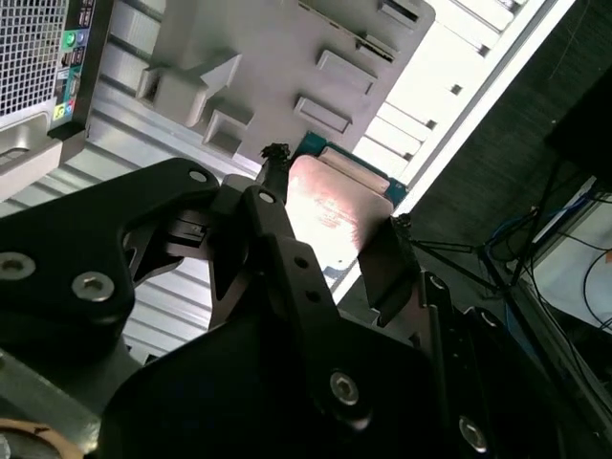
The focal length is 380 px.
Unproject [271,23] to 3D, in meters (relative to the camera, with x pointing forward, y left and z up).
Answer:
(0.343, 0.030, 0.186)

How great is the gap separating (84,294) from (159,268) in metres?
0.040

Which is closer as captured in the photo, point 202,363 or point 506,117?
point 202,363

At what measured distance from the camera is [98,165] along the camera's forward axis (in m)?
0.431

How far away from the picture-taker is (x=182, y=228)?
10.1 centimetres

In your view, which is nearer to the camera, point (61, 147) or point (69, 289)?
point (69, 289)

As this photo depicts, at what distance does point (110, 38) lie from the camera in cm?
36.3

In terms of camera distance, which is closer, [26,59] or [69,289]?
[69,289]

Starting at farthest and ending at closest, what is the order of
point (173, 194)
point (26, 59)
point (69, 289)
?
point (26, 59) → point (173, 194) → point (69, 289)

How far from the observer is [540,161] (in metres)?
1.261

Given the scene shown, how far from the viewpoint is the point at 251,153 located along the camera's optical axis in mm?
409

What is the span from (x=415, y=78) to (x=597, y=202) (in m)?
1.127

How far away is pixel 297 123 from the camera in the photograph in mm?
388

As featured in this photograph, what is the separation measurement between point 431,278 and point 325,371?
0.066 meters

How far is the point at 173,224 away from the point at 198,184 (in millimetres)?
13

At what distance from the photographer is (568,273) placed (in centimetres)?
131.3

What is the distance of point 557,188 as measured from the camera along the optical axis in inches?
49.51

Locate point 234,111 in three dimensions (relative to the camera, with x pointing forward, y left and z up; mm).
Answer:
(368, 67, 113)

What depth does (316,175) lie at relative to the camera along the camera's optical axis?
0.452ft

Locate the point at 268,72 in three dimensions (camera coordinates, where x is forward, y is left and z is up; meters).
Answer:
(0.364, 0.035, 0.150)

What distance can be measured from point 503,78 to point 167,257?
1.240ft

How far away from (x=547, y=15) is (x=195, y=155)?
0.364 meters

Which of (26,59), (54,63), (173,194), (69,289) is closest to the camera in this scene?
(69,289)
